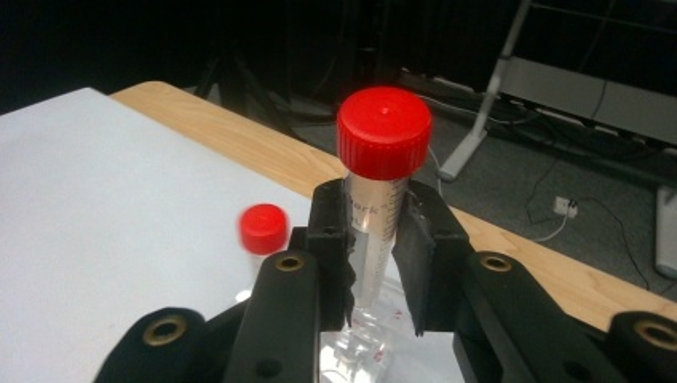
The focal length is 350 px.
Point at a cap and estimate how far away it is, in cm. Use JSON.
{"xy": [384, 122], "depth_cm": 6.1}
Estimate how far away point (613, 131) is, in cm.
167.5
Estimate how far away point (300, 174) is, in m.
0.397
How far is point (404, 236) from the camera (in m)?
0.091
